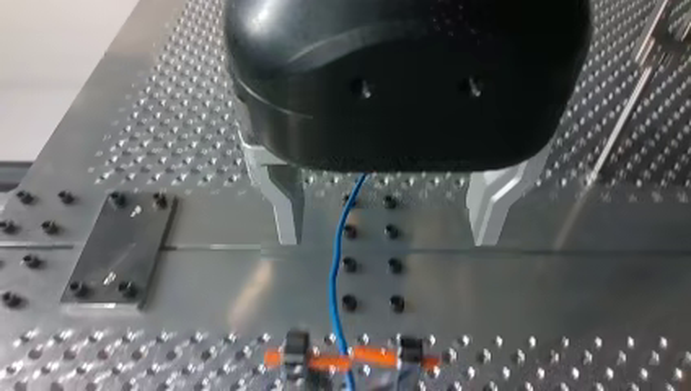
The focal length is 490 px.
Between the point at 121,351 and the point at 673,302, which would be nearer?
the point at 121,351

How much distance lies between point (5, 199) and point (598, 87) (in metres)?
0.539

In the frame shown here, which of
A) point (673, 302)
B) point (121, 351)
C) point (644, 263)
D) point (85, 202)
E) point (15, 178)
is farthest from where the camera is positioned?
point (15, 178)

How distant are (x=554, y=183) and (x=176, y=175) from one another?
0.299m

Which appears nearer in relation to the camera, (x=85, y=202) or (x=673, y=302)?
(x=673, y=302)

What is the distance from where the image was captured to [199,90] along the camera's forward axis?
471mm

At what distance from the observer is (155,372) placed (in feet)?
0.928

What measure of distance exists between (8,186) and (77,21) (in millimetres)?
1263

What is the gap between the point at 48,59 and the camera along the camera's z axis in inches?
61.10

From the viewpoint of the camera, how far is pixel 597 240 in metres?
0.353

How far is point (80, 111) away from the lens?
0.445 m

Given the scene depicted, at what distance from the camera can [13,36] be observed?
1494 mm

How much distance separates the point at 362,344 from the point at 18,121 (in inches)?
64.48

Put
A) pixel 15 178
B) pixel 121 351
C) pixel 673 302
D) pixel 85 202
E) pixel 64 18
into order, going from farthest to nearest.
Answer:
pixel 64 18 → pixel 15 178 → pixel 85 202 → pixel 673 302 → pixel 121 351

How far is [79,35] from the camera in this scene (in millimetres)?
1489

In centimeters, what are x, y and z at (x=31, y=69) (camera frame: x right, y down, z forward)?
(-101.8, -45.3, 158.1)

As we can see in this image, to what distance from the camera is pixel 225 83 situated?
1.573 ft

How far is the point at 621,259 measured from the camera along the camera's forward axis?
0.342 metres

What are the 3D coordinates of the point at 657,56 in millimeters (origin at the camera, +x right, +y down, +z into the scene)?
(192, -97, 311)

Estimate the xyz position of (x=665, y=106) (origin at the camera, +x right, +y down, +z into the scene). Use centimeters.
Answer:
(29.4, -9.8, 46.4)

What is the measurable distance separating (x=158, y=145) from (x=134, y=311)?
161 mm

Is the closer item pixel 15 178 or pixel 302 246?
pixel 302 246

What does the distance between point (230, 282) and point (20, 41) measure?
160.9 cm
